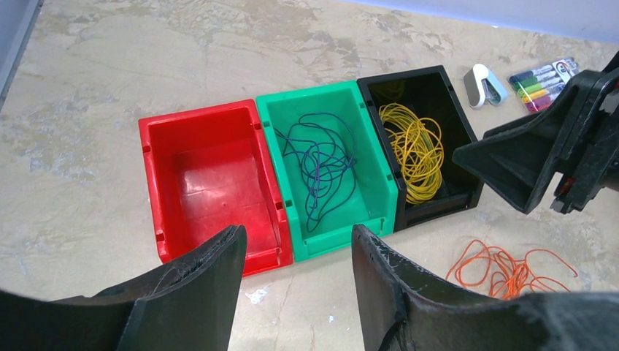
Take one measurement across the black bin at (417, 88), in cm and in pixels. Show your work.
True size ≈ 18.2 cm
Opposite edges: (407, 71), (443, 215)
Size in the image = √((443 - 407)² + (215 - 71)²) = 148 px
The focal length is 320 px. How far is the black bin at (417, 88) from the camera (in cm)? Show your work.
Depth = focal length · true size / size in the image = 320 · 18.2 / 148 = 39.4 cm
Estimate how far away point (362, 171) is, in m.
0.39
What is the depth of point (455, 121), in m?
0.39
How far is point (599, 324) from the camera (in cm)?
3.1
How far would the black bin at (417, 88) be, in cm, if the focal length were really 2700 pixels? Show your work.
Depth = focal length · true size / size in the image = 2700 · 18.2 / 148 = 332.0 cm
